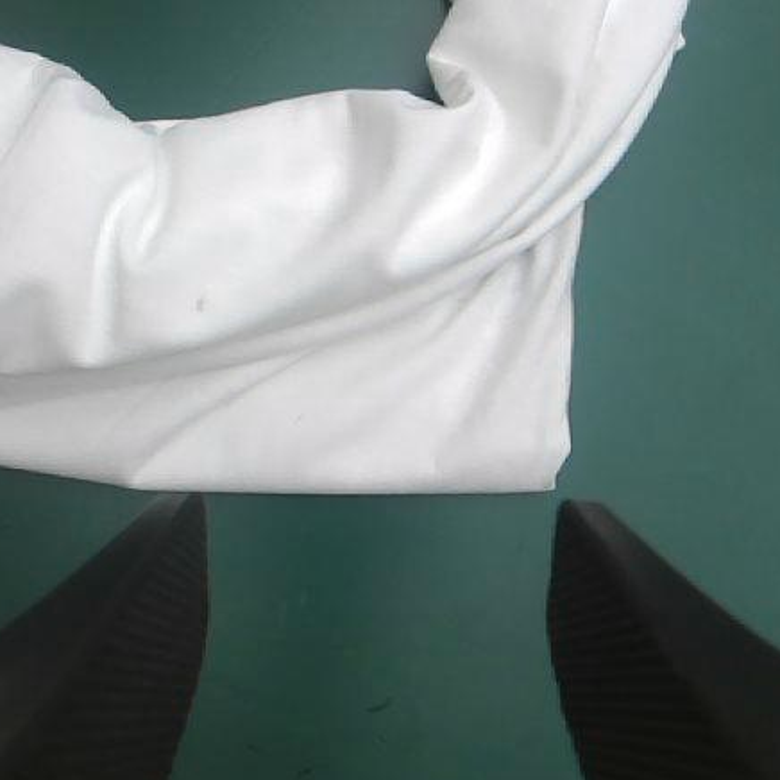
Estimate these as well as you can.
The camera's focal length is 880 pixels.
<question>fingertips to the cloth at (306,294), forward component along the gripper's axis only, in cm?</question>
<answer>16.0 cm more.</answer>
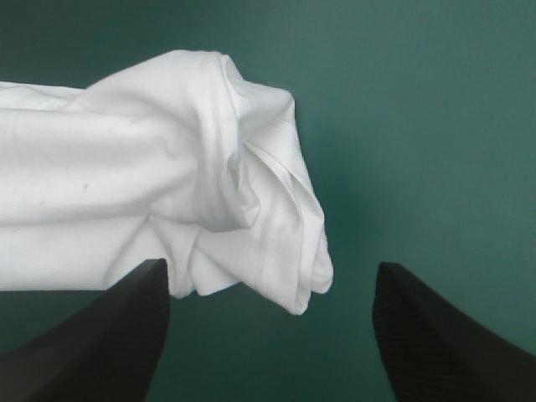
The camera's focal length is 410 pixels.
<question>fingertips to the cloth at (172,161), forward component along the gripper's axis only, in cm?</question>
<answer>8.9 cm more.</answer>
